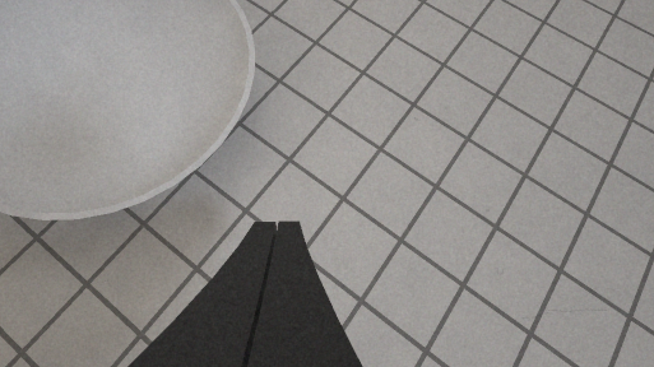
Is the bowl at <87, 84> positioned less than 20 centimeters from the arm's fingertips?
yes
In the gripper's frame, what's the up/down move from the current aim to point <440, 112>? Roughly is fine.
up by 3 centimeters
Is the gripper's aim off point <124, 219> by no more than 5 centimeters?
no
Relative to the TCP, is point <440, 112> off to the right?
yes
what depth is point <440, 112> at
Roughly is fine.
approximately 20 centimeters
